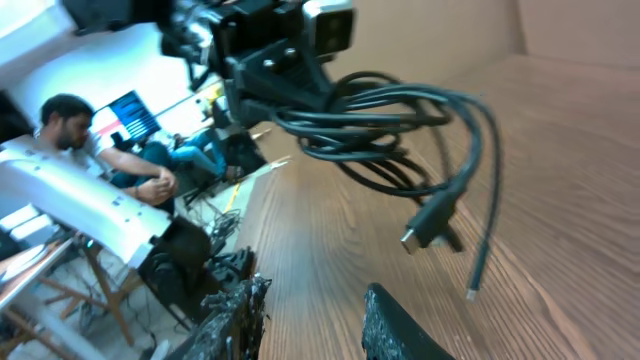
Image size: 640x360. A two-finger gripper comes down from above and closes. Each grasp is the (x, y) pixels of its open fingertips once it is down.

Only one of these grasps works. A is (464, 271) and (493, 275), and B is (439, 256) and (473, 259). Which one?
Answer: A

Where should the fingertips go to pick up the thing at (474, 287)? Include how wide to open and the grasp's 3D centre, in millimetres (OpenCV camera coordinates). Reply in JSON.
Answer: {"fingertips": [[463, 268], [496, 271]], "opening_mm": 33, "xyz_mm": [180, 102, 359]}

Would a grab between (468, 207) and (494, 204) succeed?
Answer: No

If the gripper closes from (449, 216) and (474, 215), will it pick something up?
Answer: No

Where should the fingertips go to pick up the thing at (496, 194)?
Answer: [[483, 209], [507, 208]]

